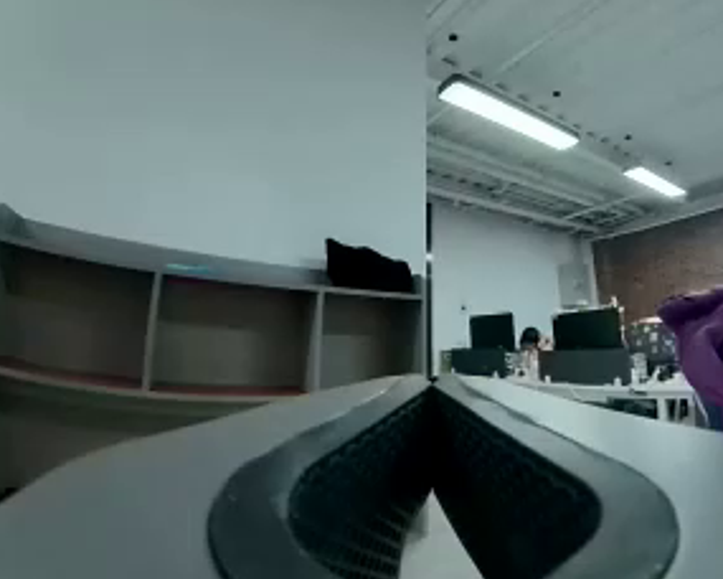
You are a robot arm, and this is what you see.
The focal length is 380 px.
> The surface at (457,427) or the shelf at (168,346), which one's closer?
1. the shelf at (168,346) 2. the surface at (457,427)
2
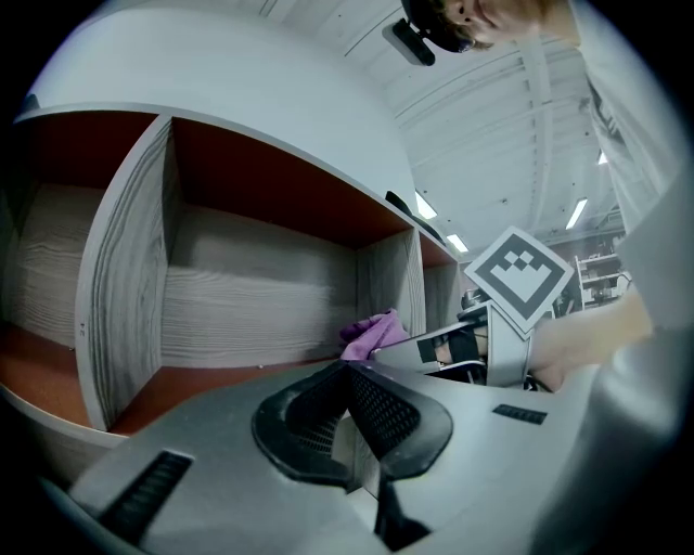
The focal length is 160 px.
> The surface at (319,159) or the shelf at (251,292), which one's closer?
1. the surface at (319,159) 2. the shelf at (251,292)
1
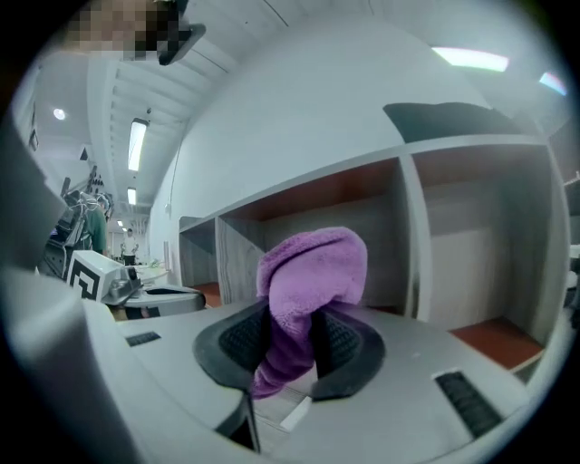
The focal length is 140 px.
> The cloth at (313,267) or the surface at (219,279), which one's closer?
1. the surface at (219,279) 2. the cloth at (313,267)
2
